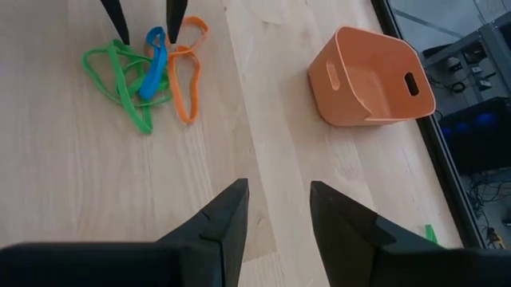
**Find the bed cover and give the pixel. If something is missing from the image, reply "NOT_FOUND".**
NOT_FOUND

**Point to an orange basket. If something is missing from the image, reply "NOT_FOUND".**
<371, 76>

